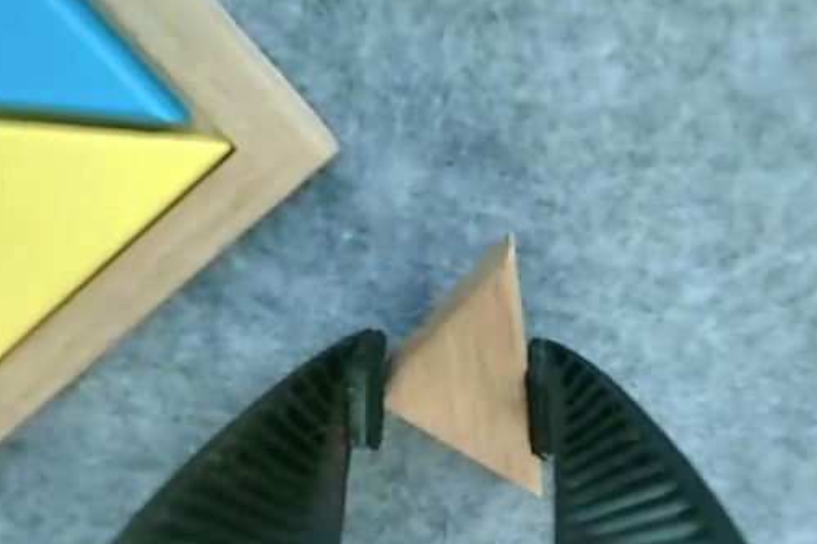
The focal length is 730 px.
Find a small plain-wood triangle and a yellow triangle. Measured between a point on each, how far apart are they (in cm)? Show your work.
Small plain-wood triangle: pixel (460, 372), depth: about 11.1 cm
Yellow triangle: pixel (33, 203), depth: about 10.8 cm
Difference across the image: about 6.8 cm
Depth difference = 11.1 - 10.8 = 0.3 cm
Straight-line distance = sqrt(difference across the image^2 + depth difference^2) = sqrt(6.8^2 + 0.3^2) = 6.8 cm
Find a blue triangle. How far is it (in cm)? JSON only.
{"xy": [15, 39], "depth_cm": 10.2}
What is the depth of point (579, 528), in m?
0.085
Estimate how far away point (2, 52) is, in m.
0.103
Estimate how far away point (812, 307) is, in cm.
12.3
